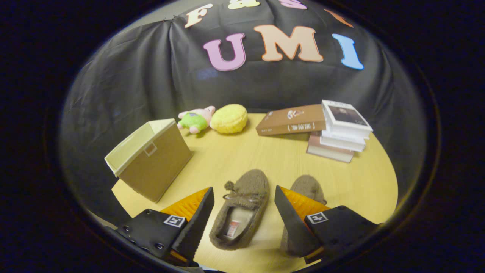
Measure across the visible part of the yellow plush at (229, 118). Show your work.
Actual size ≈ 15.2 cm
Edge pixels: (211, 118), (247, 118)
Size in the image = 247 - 211 = 36 px
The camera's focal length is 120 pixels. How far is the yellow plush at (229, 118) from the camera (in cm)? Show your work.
Distance from the camera = focal length · actual size / size in the image = 120 · 15.2 / 36 = 50.7 cm
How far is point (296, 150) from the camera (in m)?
0.38
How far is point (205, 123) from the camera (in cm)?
56.3
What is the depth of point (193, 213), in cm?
8.2
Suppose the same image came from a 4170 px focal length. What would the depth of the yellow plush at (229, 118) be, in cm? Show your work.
Distance from the camera = focal length · actual size / size in the image = 4170 · 15.2 / 36 = 1760.7 cm
